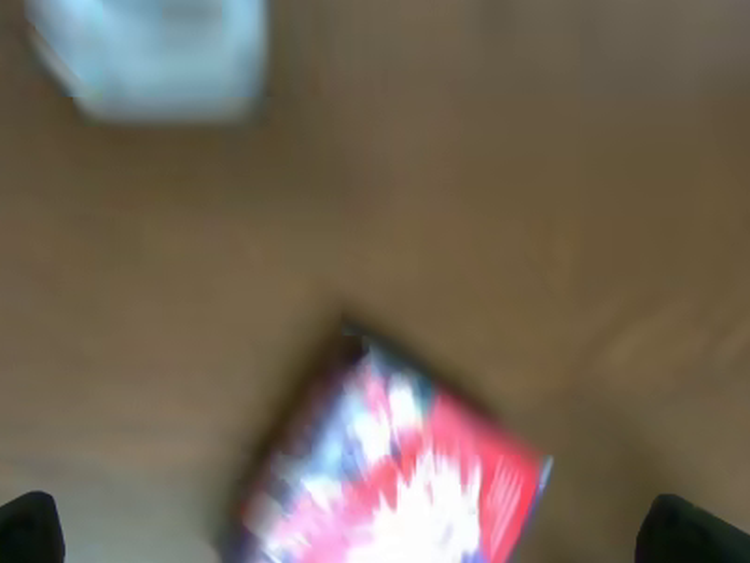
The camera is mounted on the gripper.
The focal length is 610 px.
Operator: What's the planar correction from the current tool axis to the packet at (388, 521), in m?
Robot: 0.02 to the right; 0.13 down
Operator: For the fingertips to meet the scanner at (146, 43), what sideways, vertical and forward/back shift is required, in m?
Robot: 0.09 to the left; 0.06 up; 0.21 forward
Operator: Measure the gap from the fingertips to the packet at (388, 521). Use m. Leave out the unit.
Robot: 0.18
